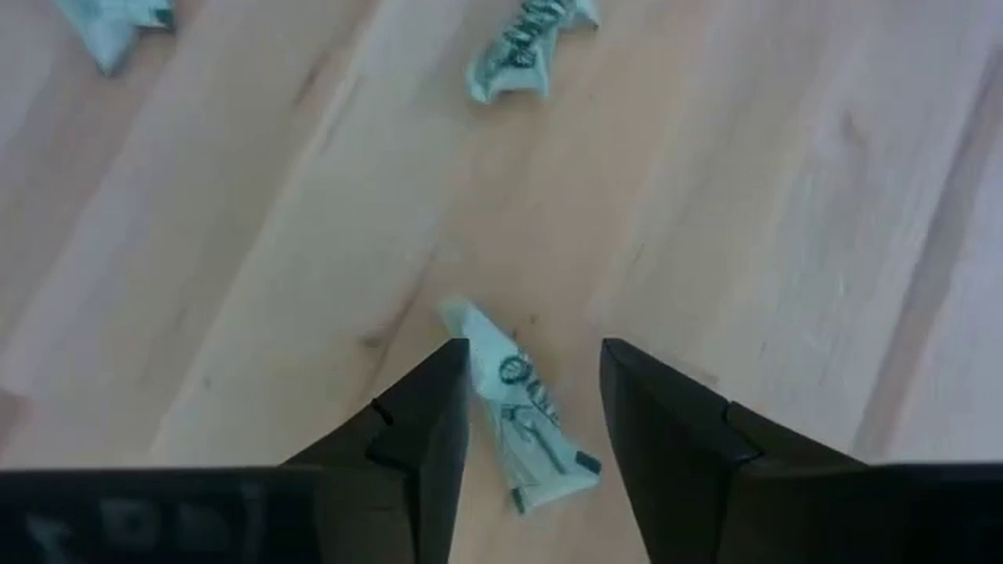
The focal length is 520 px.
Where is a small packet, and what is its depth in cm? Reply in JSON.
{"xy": [552, 469], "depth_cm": 12.8}
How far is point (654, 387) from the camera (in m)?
0.084
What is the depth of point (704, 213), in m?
0.148
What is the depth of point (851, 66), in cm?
15.7
